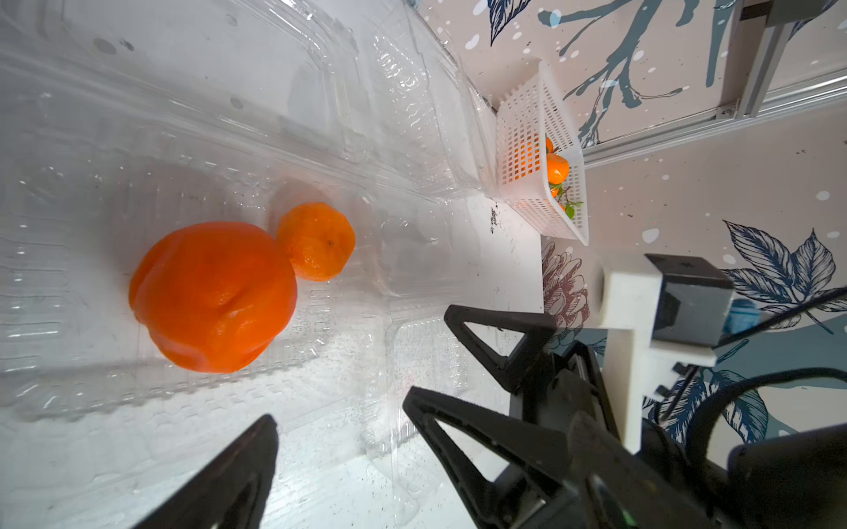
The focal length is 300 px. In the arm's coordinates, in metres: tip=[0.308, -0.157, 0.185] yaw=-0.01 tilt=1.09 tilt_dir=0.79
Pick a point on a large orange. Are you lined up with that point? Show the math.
Large orange: at (212, 295)
Where the gripper would land if it went straight down: (216, 376)
Gap right in the picture ≈ -0.031 m
Gap up in the picture ≈ 0.044 m
Picture right, in the arm's axes = (cos(yaw), sin(yaw)) = (cos(-0.01), sin(-0.01)) = (1.000, -0.010)
Picture up, in the arm's axes = (-sin(yaw), cos(yaw)) = (0.010, 1.000)
Move = gap right × picture right + gap up × picture up = -0.031 × (1.000, -0.010) + 0.044 × (0.010, 1.000) = (-0.031, 0.044) m
Target = tip + move = (0.308, -0.157) + (-0.031, 0.044) = (0.277, -0.113) m
Distance to move = √((-0.031)² + 0.044²) = 0.054 m
Lined up (within 0.02 m)? 0.054 ≥ 0.02, so no
